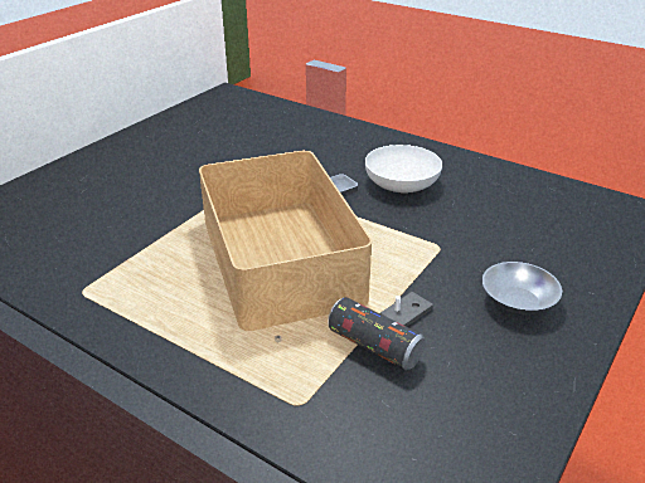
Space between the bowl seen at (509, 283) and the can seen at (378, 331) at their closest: 5.6 in
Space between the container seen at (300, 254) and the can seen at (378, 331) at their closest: 0.7 in
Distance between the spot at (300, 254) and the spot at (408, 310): 8.8 in
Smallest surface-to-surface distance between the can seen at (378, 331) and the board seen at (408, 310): 1.1 in
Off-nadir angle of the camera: 55 degrees
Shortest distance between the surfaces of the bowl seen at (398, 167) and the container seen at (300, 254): 4.7 in
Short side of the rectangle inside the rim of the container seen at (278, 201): 7.8 in
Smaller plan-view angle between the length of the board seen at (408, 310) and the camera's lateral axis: 43 degrees
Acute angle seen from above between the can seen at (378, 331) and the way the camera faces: 52 degrees
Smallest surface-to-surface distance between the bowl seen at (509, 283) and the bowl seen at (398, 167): 10.1 in
